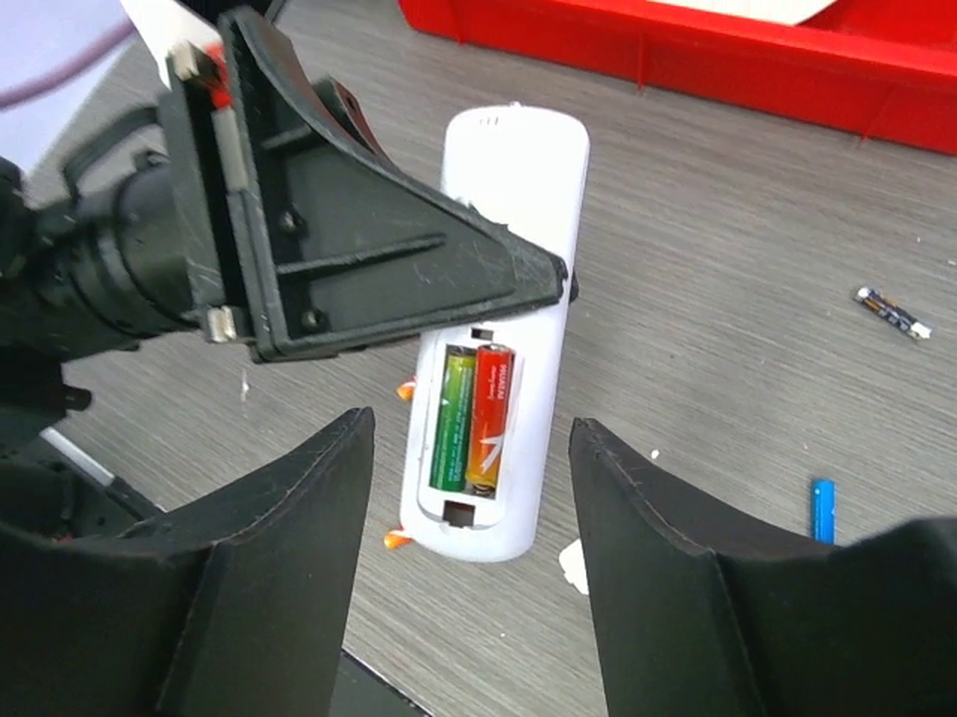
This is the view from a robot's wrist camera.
Query: How far does the hand need to go straight ahead to be even with the red-orange battery seen at (x=494, y=359)?
Result: around 0.027 meters
Query: How far does the red-orange battery seen at (x=494, y=359) sit to either side of the jaws?
Result: right by 0.007 meters
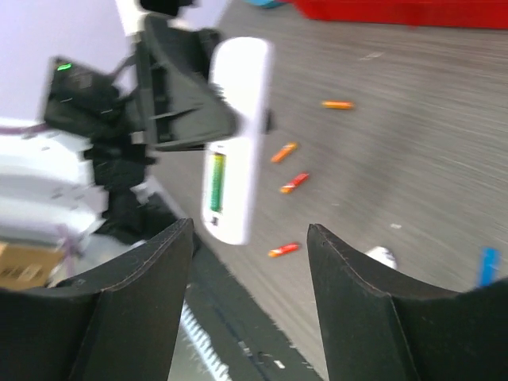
Query: How far does the hand need to go straight ahead to be even with the orange-red battery seen at (x=295, y=182)?
Result: around 0.206 meters
Query: How far does the orange-red battery seen at (x=295, y=182) sit to either side of the jaws?
Result: right by 0.058 meters
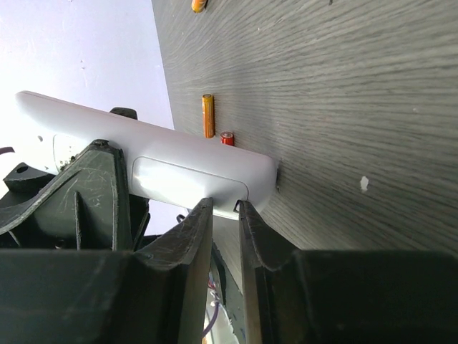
Query: How far does the hand need to go straight ahead to be even with the white remote control seen at (x=179, y=168)?
Result: around 0.009 meters
Query: How far does the white remote control seen at (x=179, y=168) sit to either side of the jaws?
Result: left by 0.023 meters
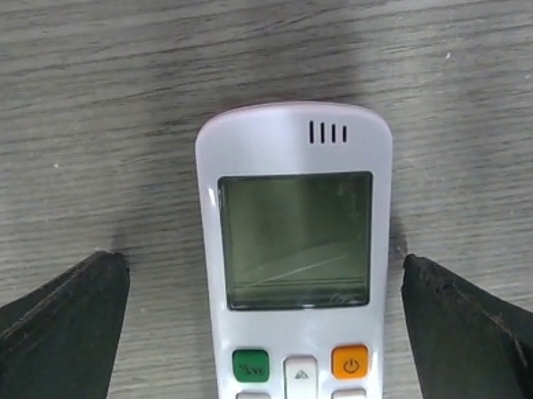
Query: How far does the white remote control seen at (x=297, y=174) sit to either side of the jaws?
Result: right by 0.008 meters
